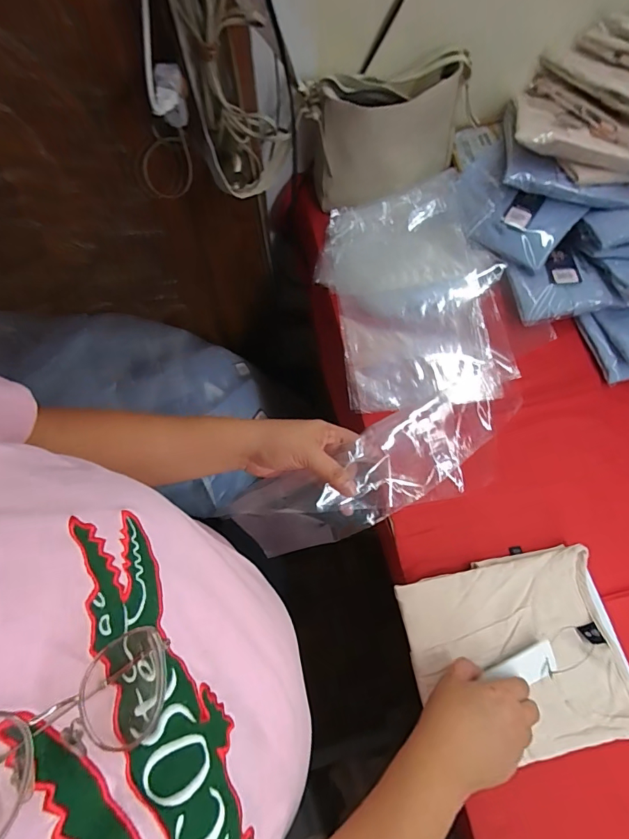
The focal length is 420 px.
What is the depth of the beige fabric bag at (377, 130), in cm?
74.4
